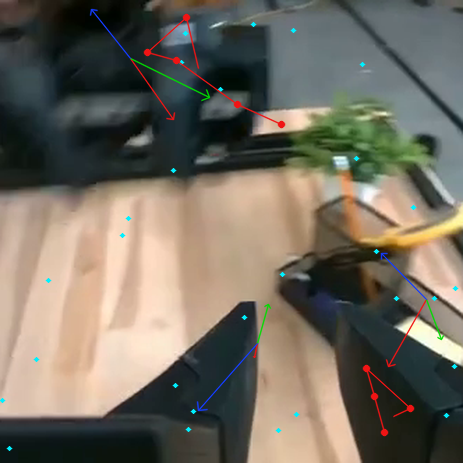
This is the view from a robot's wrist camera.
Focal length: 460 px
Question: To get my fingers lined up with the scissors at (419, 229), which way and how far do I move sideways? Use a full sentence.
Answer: In the left-right direction, the scissors at (419, 229) are displaced from the claw by 5.2 inches to the right.

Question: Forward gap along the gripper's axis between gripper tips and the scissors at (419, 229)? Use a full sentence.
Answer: Projected onto the approach axis, the distance from the fingertips to the scissors at (419, 229) comes to 11.7 inches.

